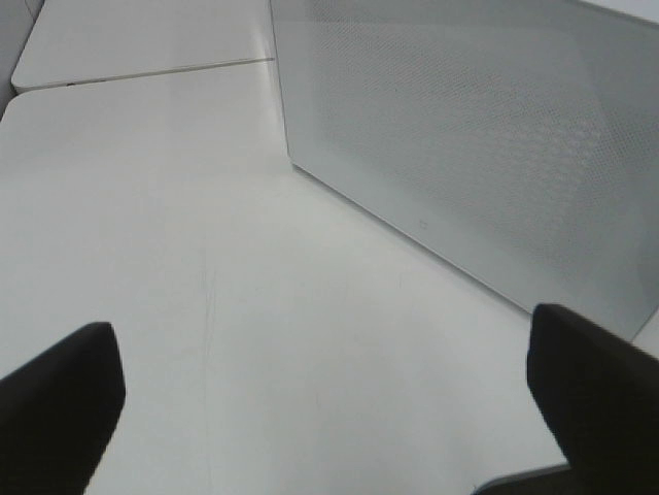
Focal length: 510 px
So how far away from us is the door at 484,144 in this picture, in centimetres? About 33.6 centimetres.
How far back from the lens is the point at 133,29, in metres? 0.769 metres from the camera.
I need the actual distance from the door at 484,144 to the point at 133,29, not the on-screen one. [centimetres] roughly 63.3 centimetres
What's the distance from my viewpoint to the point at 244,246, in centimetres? 47.9 centimetres from the camera.
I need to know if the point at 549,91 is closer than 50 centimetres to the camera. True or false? True
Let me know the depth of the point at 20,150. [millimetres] About 590 millimetres from the camera.
